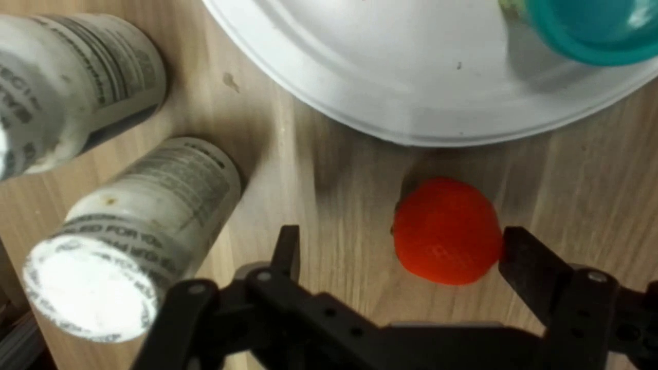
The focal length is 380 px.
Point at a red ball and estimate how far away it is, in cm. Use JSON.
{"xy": [446, 229], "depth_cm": 14.6}
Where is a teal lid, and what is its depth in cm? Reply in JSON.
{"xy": [602, 31], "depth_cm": 10.4}
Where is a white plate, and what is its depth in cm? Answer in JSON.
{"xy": [435, 76], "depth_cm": 15.2}
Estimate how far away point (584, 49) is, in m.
0.102
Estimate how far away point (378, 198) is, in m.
0.185
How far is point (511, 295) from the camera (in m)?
0.206
